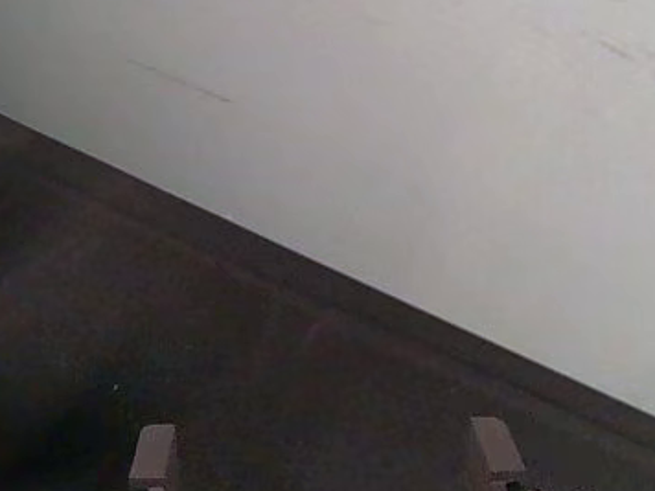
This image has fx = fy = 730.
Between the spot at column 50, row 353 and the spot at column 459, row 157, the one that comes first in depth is the spot at column 50, row 353.
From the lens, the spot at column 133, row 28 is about 729 millimeters away.
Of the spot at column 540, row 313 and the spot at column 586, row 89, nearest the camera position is the spot at column 586, row 89.
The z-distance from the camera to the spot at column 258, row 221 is 797 millimeters.
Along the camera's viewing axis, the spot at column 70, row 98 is 784 millimeters out.
